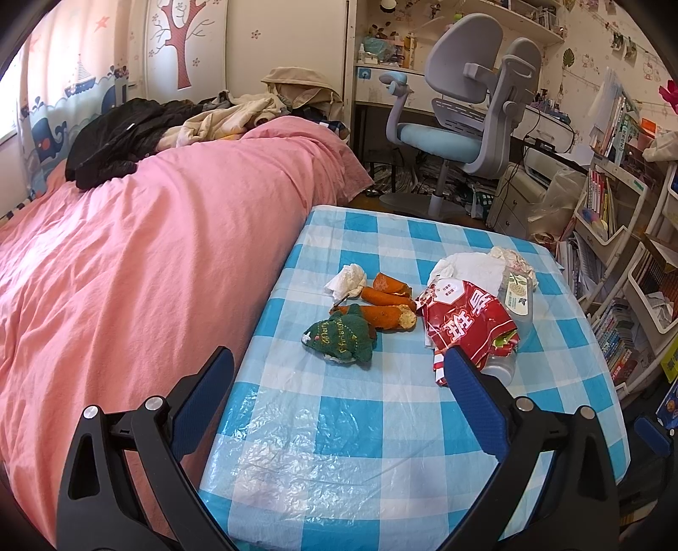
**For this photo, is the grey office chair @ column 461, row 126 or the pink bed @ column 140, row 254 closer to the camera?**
The pink bed, it seems.

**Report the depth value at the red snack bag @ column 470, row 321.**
The depth is 24.0 centimetres.

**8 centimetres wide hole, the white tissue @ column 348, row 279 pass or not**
yes

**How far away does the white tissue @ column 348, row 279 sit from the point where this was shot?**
Its depth is about 31.2 centimetres.

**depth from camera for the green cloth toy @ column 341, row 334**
Approximately 23.9 centimetres.

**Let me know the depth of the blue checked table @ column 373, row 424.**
Estimated at 19.6 centimetres.

